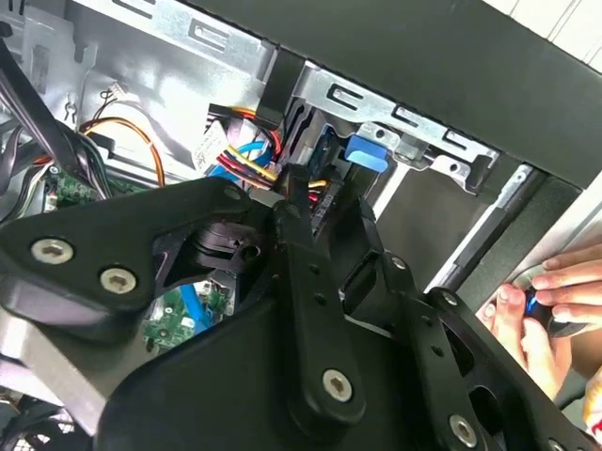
What's the range from the camera to the surface at (152,296)?
6.8 centimetres
From the camera's viewpoint, is the surface at (176,263) closer in than the surface at (575,192)? (yes/no)
Yes
Give me the range from the camera to the surface at (584,104).
12.8 centimetres
What's the length of the vector from the surface at (424,281) to the surface at (75,142)?
19.4 centimetres
Quick sanity check: the surface at (75,142) more than 30 centimetres out from the camera? (yes/no)
No
How far away from the viewer does the surface at (461,52) sit?
11.7 centimetres
Tell me how far into the scene the surface at (424,281) sits, measured from the camera.
18.3 centimetres
